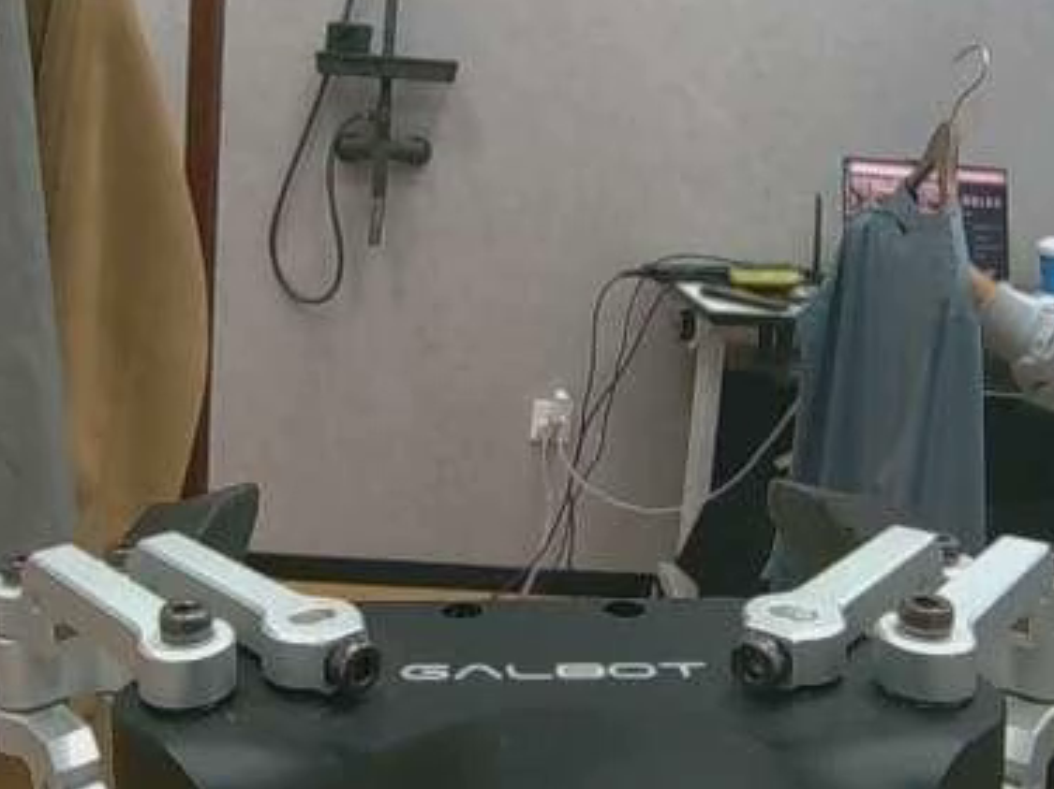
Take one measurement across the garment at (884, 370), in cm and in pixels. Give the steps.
Real span ≈ 20.4 cm
Edge pixels: (805, 370), (979, 370)
Apparent span = 979 − 805 = 174 px
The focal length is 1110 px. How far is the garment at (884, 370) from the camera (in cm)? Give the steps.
Distance from the camera = focal length × real span / apparent span = 1110 × 20.4 / 174 = 130.1 cm
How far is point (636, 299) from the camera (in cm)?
233.0
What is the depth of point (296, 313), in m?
2.327
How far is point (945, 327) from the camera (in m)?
1.177
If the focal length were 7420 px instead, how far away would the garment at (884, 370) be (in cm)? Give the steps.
Distance from the camera = focal length × real span / apparent span = 7420 × 20.4 / 174 = 869.9 cm
